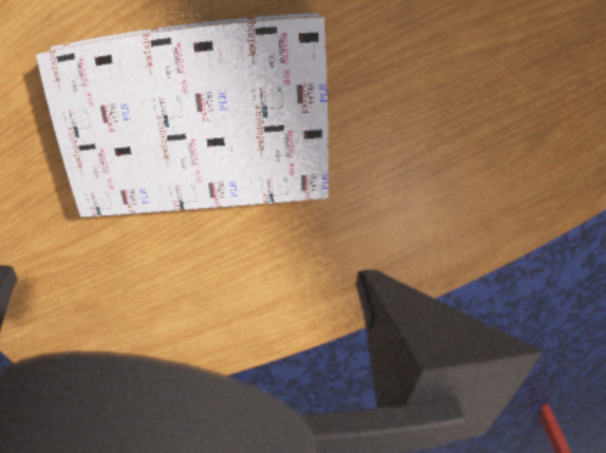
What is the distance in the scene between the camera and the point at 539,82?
1.088 ft

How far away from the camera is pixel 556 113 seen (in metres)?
0.351

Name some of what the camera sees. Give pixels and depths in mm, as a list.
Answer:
- book [193,115]: 290 mm

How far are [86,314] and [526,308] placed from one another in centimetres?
154.6

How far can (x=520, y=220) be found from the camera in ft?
1.357

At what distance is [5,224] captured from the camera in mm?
350

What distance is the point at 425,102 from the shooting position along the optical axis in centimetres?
33.2

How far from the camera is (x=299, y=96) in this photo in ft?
0.957

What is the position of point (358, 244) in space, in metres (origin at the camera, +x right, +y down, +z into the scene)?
(0.051, 0.017, 0.404)

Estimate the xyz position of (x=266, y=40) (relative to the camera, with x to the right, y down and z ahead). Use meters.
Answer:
(-0.022, -0.122, 0.267)

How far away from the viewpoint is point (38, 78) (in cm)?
28.0

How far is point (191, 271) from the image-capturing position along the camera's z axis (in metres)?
0.402
